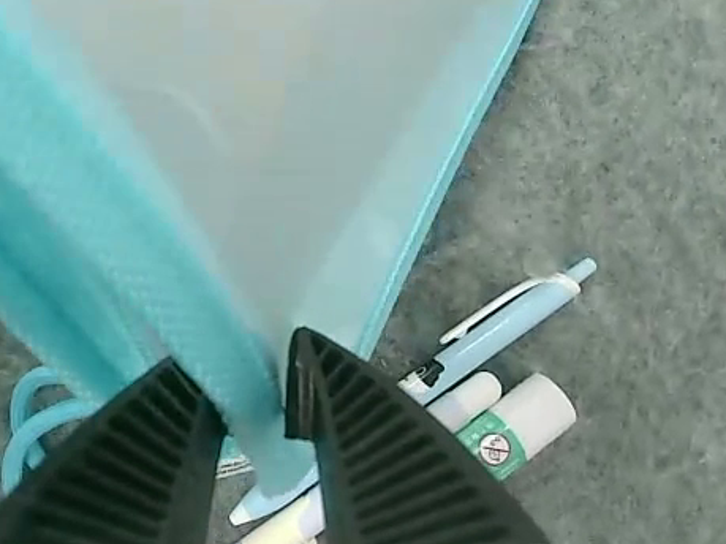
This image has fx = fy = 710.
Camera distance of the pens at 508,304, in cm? Approximately 24.2 cm
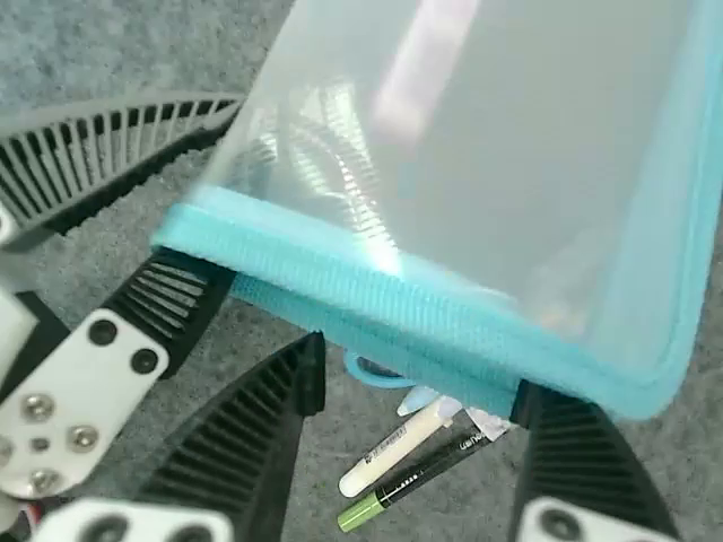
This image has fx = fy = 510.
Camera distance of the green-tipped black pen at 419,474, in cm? Approximately 25.4 cm
